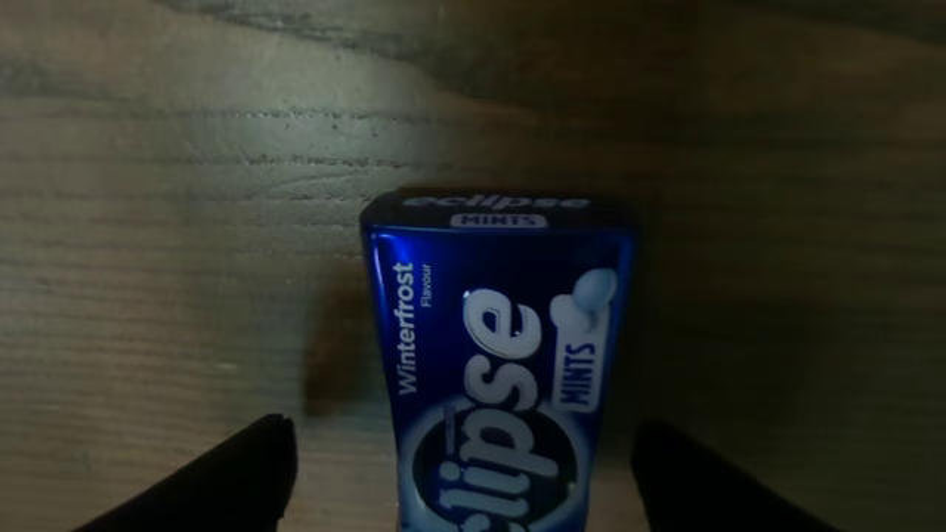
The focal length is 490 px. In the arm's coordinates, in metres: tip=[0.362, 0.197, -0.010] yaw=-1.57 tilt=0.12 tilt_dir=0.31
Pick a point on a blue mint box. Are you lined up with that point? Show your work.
Blue mint box: pixel (501, 386)
Spot straight below the gripper: (471, 419)
Gap right in the picture ≈ 0.005 m
Gap up in the picture ≈ 0.021 m
Picture right, in the arm's axes = (cos(yaw), sin(yaw)) = (cos(-1.57), sin(-1.57)) = (0.001, -1.000)
Picture up, in the arm's axes = (-sin(yaw), cos(yaw)) = (1.000, 0.001)
Move = gap right · picture right + gap up · picture up = 0.005 · (0.001, -1.000) + 0.021 · (1.000, 0.001) = (0.021, -0.005) m
Target = tip + move = (0.362, 0.197) + (0.021, -0.005) = (0.383, 0.192) m
Length of the move = √(0.021² + (-0.005)²) = 0.022 m
Lined up (within 0.02 m)? 0.022 ≥ 0.02, so no
